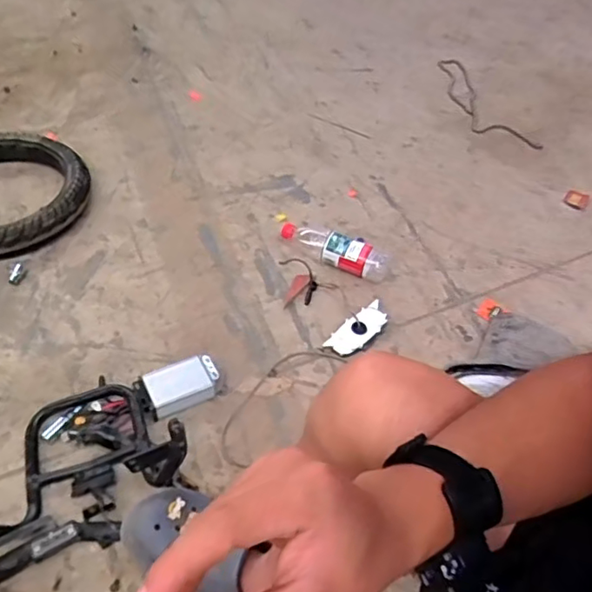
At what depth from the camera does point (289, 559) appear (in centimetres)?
24.9

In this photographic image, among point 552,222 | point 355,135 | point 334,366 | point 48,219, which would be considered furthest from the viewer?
point 355,135

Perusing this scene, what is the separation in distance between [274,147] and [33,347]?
29.36 inches

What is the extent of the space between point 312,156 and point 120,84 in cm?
57.6

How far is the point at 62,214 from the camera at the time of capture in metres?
1.12

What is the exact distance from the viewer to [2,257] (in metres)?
1.08

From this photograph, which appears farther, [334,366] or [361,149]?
[361,149]

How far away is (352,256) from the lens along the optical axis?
111.0 cm

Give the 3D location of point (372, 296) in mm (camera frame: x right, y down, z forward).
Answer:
(147, 2, 1100)

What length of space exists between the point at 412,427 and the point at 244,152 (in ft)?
3.61

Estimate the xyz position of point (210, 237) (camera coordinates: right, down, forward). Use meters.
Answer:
(-0.175, -0.119, 1.175)

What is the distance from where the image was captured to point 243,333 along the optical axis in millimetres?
1024

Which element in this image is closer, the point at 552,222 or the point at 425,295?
the point at 425,295

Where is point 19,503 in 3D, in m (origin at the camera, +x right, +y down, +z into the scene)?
(-0.383, 0.288, 0.796)

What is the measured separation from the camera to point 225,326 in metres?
1.03

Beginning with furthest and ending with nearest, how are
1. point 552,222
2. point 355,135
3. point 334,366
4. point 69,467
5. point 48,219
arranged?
point 355,135
point 552,222
point 48,219
point 334,366
point 69,467

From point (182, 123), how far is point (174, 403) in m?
0.81

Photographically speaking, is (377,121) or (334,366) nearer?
(334,366)

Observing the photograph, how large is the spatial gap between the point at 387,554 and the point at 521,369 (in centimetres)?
73.2

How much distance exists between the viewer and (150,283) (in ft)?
3.57

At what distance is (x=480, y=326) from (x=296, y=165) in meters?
0.58

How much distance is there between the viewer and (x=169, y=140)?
1.39 metres

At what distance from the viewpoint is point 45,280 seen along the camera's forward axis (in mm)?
1064
